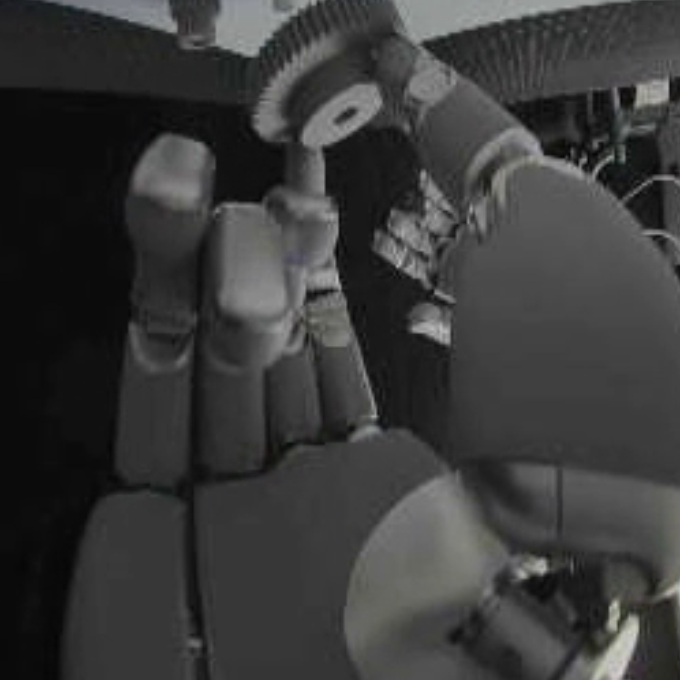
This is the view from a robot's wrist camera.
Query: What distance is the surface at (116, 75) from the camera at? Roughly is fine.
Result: The distance between the lens and the surface at (116, 75) is 7 in.
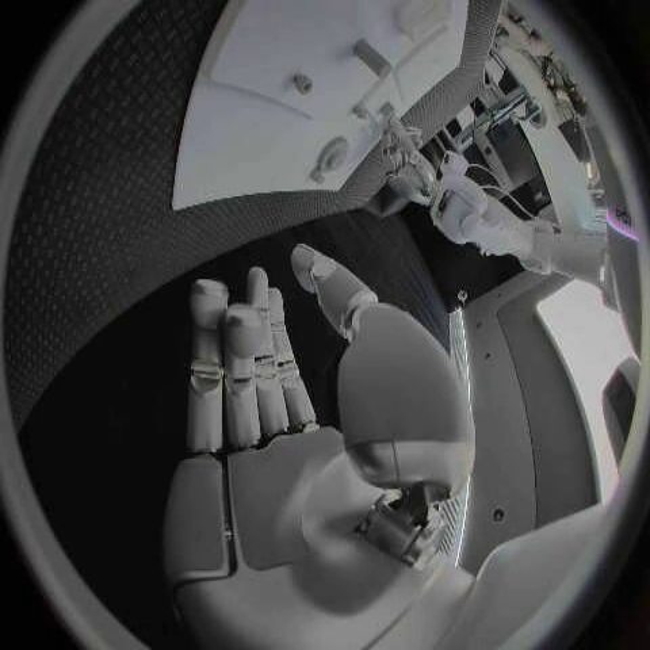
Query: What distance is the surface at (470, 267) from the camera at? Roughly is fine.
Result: The distance between the lens and the surface at (470, 267) is 80 in.
